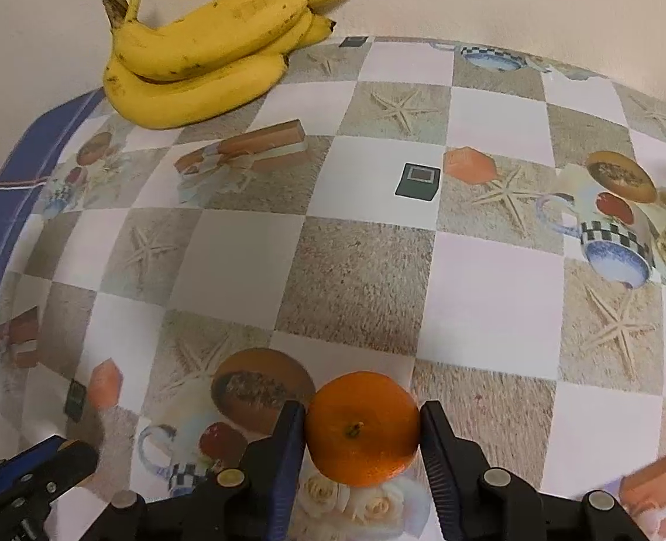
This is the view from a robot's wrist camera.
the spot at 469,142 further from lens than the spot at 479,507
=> yes
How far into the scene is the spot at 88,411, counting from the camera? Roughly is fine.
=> around 170 millimeters
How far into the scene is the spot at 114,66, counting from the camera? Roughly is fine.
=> around 233 millimeters
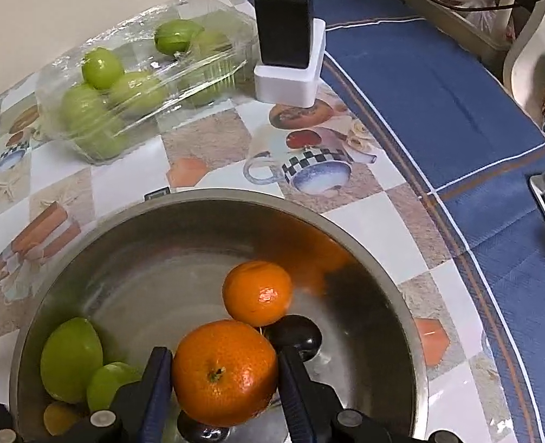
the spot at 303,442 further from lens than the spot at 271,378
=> no
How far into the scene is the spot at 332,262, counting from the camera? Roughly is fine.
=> around 178 millimeters
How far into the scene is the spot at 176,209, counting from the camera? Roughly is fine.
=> around 192 millimeters
